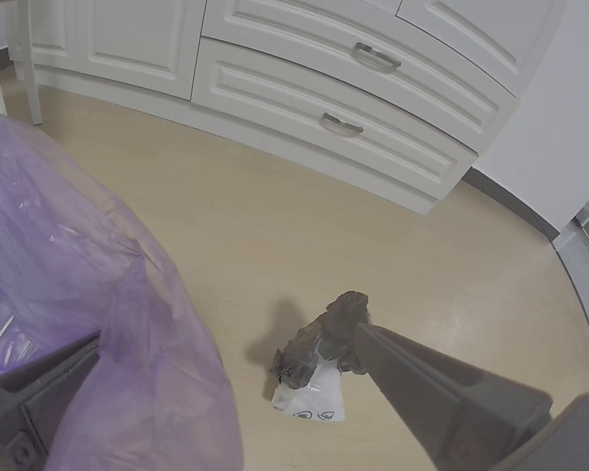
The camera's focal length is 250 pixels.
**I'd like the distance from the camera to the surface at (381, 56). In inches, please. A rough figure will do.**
Around 18 inches

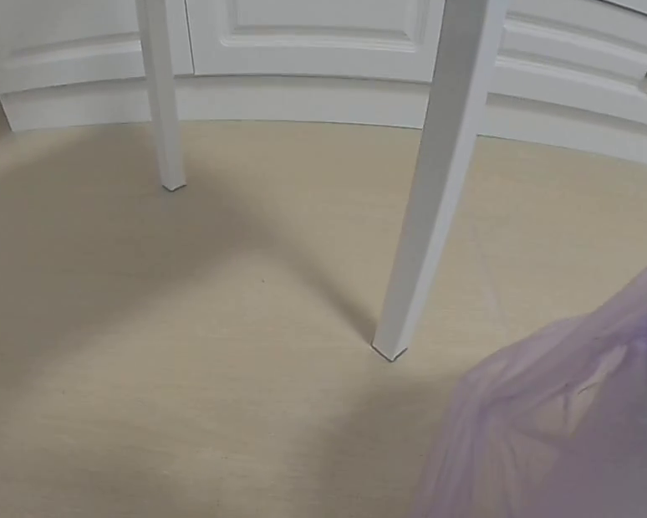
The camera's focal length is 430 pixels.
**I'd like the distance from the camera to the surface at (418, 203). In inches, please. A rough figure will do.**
Around 11 inches

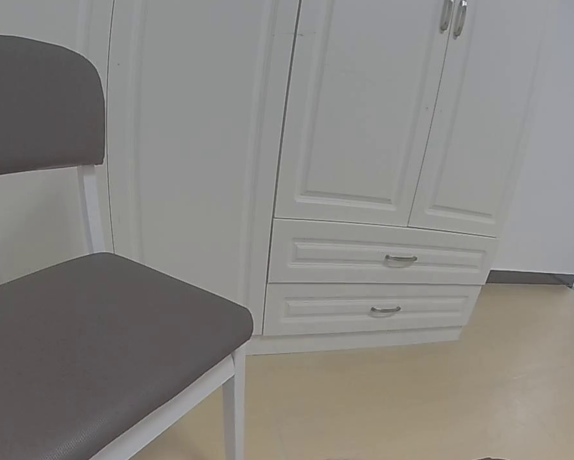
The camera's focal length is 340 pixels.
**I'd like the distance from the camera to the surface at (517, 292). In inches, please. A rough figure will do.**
Around 70 inches

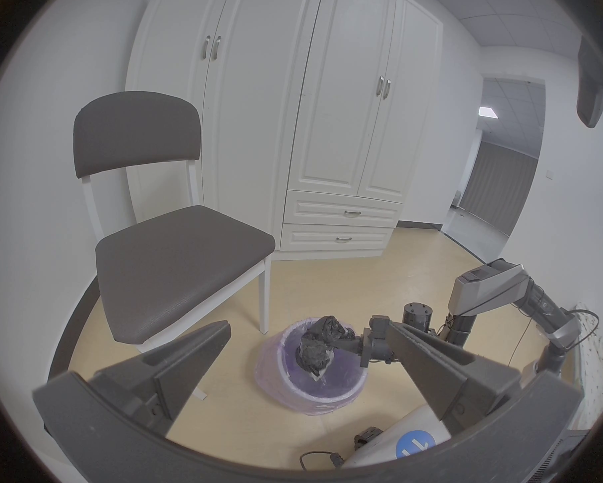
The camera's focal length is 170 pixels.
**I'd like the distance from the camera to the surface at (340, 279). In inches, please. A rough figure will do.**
Around 39 inches

